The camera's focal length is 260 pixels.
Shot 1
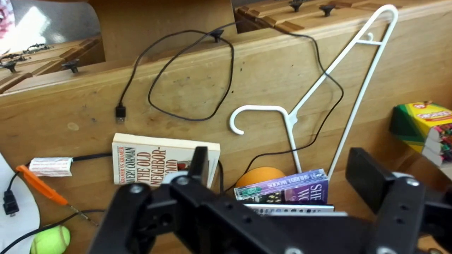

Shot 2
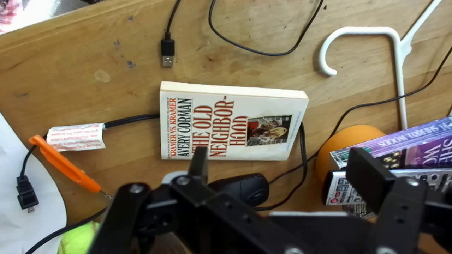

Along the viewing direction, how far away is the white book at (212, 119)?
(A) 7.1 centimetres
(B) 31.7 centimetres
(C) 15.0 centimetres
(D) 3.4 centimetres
(B) 31.7 centimetres
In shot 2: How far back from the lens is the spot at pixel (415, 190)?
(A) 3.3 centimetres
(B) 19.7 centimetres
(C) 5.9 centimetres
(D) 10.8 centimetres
(D) 10.8 centimetres
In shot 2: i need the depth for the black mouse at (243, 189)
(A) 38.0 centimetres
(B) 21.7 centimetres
(A) 38.0 centimetres
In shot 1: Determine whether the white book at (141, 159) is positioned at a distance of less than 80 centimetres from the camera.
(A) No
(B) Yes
(B) Yes
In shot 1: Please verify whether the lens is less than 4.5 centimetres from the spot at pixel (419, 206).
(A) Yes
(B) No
(B) No
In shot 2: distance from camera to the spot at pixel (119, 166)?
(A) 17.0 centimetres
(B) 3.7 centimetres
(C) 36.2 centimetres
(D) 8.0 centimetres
(C) 36.2 centimetres
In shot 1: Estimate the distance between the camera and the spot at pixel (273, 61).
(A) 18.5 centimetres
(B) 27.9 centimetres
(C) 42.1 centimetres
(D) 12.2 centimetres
(C) 42.1 centimetres
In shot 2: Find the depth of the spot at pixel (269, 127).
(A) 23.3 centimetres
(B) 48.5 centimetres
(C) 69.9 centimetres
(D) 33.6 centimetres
(D) 33.6 centimetres
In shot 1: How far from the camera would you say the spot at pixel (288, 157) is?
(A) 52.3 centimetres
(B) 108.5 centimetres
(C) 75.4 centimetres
(A) 52.3 centimetres
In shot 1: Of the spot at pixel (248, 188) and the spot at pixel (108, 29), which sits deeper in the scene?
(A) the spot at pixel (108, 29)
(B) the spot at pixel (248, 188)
(A) the spot at pixel (108, 29)
